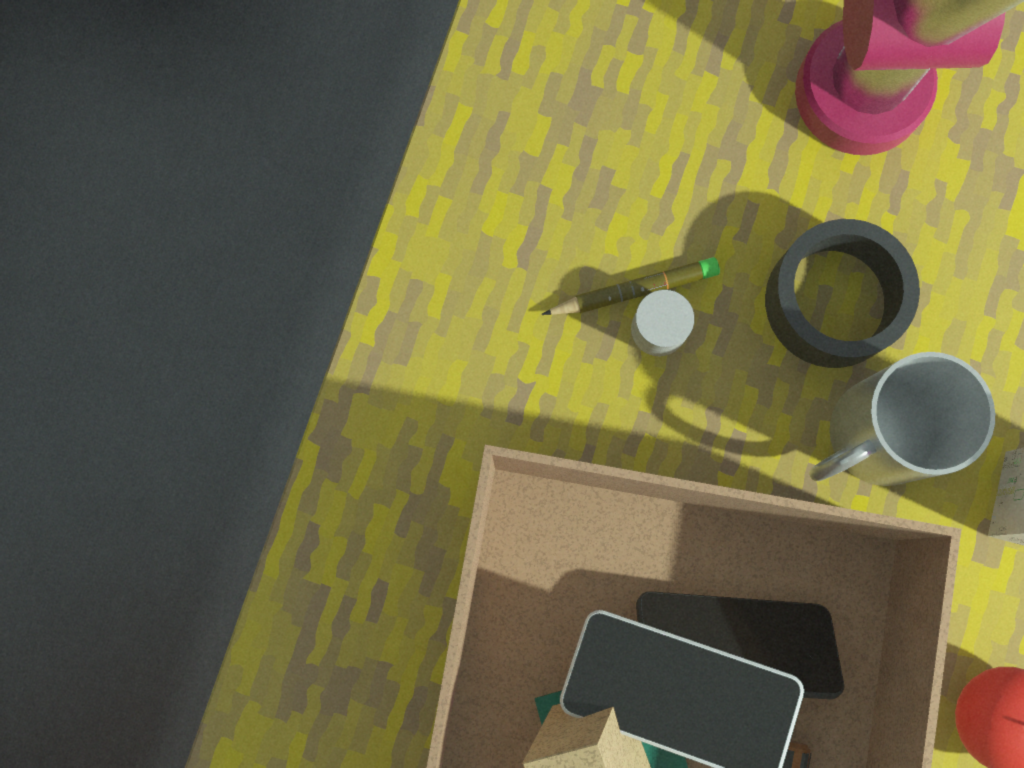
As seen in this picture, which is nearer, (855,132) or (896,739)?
(896,739)

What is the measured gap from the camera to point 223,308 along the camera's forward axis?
5.650ft

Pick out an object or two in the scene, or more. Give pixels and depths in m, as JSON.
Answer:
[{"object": "cylinder", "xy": [662, 323], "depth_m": 0.899}]

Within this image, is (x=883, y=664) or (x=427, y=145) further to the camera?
(x=427, y=145)

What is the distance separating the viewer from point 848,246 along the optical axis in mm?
930

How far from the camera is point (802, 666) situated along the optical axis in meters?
0.870

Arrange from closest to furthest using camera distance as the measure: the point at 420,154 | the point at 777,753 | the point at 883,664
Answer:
the point at 777,753 → the point at 883,664 → the point at 420,154

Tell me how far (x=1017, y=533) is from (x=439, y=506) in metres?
0.395

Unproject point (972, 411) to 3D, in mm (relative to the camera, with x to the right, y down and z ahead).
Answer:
(304, 18, 850)

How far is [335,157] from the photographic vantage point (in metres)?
1.752

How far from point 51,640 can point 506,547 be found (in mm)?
974

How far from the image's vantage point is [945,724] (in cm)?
89.9

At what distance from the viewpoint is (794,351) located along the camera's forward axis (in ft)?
3.047

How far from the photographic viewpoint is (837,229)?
901 millimetres

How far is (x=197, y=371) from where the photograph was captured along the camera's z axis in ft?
5.610

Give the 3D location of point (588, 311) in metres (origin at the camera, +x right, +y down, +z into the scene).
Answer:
(0.056, -0.053, 0.942)

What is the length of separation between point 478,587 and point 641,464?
0.146 m

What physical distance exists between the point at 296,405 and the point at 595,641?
93.7 centimetres
